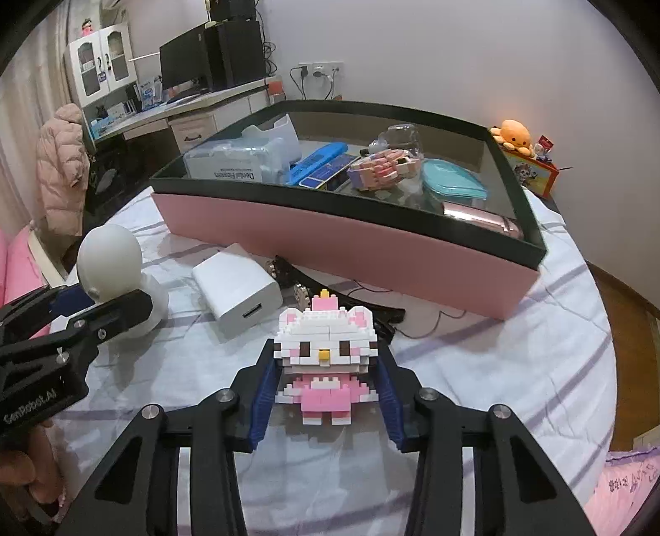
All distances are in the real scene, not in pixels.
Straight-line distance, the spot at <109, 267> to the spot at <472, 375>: 0.194 meters.
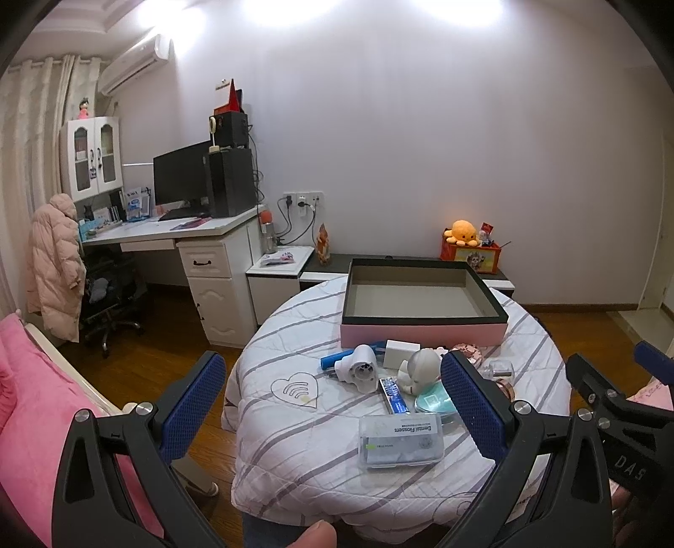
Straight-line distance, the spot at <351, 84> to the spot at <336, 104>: 0.158 meters.
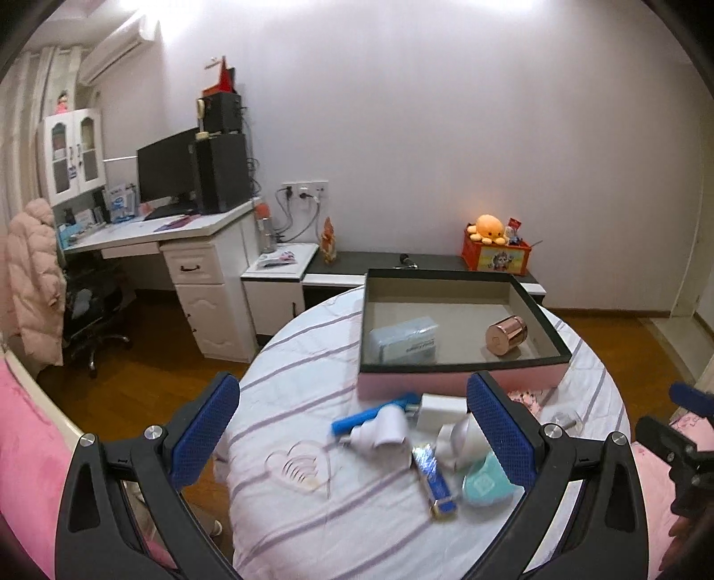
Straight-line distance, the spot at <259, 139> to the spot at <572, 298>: 2.222 meters.
